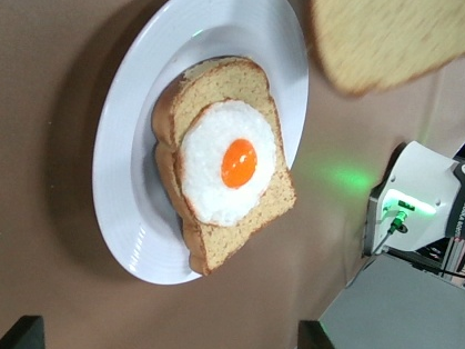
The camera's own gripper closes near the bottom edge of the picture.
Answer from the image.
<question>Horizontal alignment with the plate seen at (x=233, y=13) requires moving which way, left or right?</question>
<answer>To bring the tool in line with the plate, nudge it right.</answer>
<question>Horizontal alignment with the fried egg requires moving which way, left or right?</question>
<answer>To bring the tool in line with the fried egg, nudge it right.</answer>
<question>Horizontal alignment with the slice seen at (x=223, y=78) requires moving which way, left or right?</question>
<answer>To bring the tool in line with the slice seen at (x=223, y=78), nudge it right.</answer>
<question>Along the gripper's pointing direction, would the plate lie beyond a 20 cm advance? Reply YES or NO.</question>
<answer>NO.</answer>
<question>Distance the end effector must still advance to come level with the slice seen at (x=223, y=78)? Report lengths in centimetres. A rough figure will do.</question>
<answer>In the pointing direction, the distance still to close between the jaws and the slice seen at (x=223, y=78) is 14 cm.</answer>
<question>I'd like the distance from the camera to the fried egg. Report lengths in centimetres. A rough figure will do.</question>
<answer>The fried egg has a depth from the camera of 30 cm.</answer>
